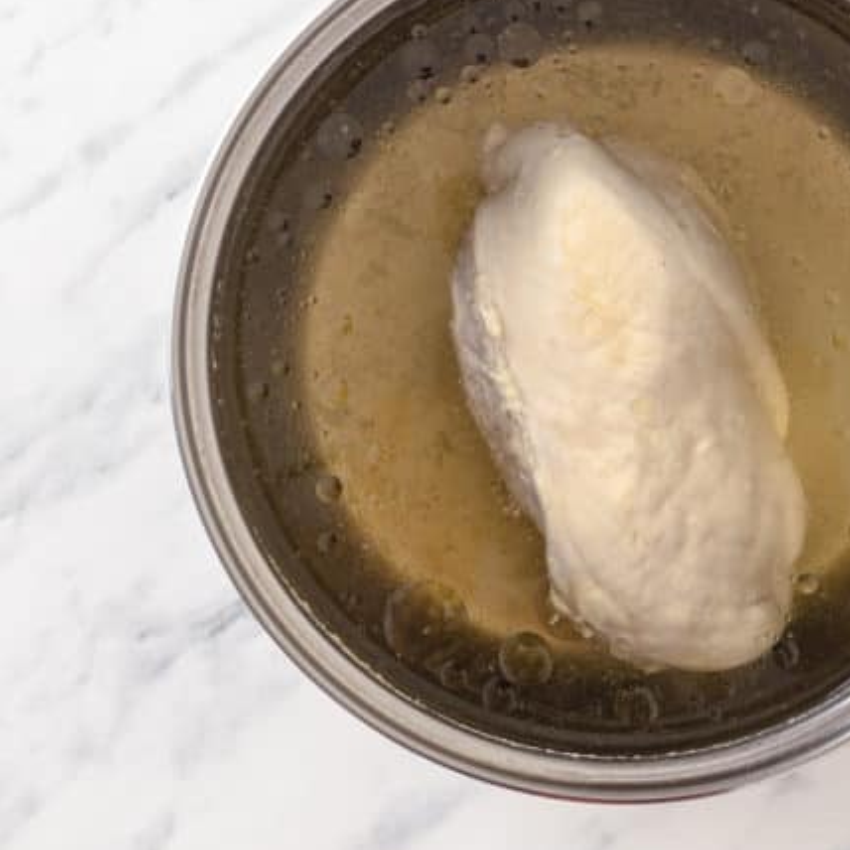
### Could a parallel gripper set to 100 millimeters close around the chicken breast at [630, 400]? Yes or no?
Yes

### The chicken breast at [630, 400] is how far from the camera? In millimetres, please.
561 millimeters

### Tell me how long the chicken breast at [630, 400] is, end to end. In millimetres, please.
118 millimeters

